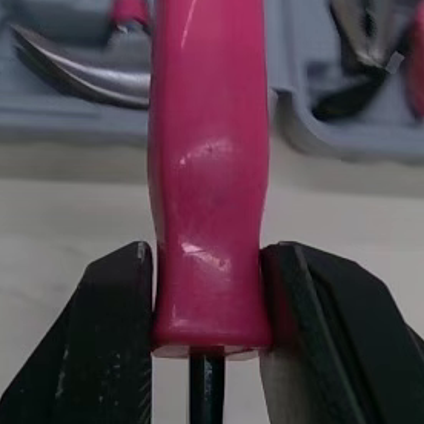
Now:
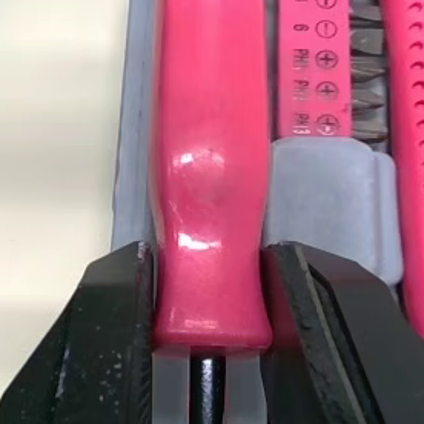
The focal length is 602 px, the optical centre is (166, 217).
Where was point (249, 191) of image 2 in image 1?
moved
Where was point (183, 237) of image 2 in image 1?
moved
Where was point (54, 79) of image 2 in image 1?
out of view
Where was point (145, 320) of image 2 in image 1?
on the gripper
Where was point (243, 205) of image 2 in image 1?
moved
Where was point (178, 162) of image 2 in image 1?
moved
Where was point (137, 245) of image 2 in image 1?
on the gripper
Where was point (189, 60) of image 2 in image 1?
moved
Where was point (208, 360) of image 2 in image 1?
on the gripper
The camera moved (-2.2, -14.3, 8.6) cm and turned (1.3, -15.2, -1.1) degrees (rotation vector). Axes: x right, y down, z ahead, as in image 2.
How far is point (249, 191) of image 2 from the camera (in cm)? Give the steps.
In image 1: it moved, so can't triangulate
Depth ≈ 9.6 cm
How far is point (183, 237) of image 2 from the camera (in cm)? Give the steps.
In image 1: it moved, so can't triangulate
Depth ≈ 9.2 cm
